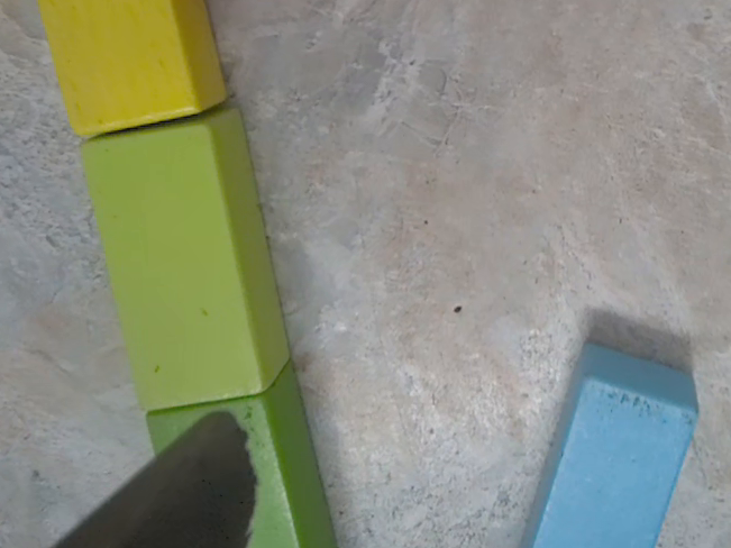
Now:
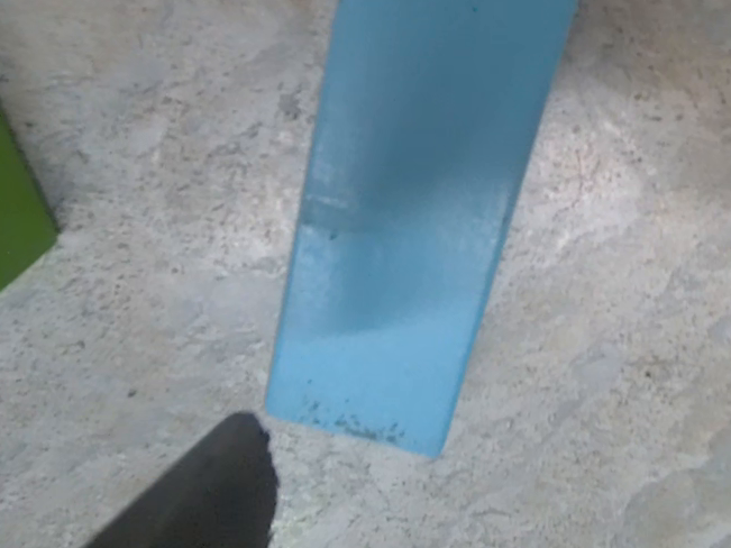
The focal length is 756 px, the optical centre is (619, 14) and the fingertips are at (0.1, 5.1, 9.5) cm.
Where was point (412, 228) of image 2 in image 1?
out of view
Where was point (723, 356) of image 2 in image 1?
out of view
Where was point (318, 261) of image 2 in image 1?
out of view
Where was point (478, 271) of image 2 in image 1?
out of view
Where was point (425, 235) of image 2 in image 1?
out of view
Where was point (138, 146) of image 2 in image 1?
[406, 524]
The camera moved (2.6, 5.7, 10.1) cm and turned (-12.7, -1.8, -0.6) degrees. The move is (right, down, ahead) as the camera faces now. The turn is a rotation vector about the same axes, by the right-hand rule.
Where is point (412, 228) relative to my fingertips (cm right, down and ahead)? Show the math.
In image 1: out of view, so can't triangulate
Depth by eye ≈ 10.5 cm
Right of the camera ≈ -2.9 cm
Down from the camera ≈ 2.8 cm
From the fingertips = (right, down, depth) - fingertips = (-2.9, 2.8, 10.5) - (0.1, 5.1, 9.5) = (-3.0, -2.3, 1.0) cm
Between the fingers? no
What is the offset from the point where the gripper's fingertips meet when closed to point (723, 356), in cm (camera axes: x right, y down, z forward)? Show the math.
In image 1: out of view, so can't triangulate
Depth by eye ≈ 12.9 cm
Right of the camera ≈ 1.8 cm
Down from the camera ≈ 5.4 cm
From the fingertips = (right, down, depth) - fingertips = (1.8, 5.4, 12.9) - (0.1, 5.1, 9.5) = (1.7, 0.3, 3.4) cm
Between the fingers? no
